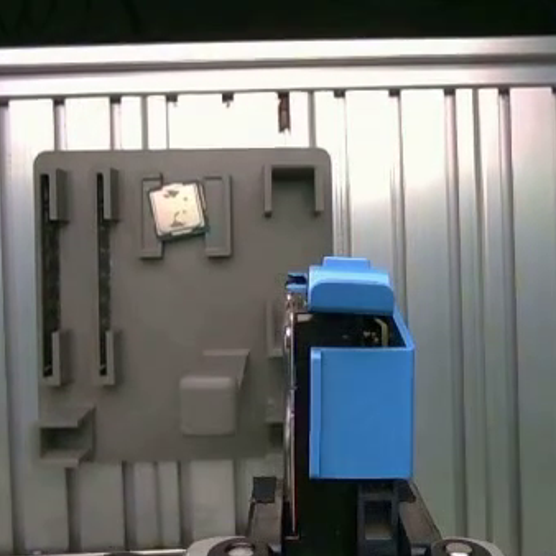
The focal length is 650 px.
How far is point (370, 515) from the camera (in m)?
0.125
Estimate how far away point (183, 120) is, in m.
0.464
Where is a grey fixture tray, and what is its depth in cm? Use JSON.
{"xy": [160, 362], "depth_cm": 45.4}
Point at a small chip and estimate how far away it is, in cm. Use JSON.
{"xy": [178, 204], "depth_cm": 44.2}
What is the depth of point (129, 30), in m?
1.274
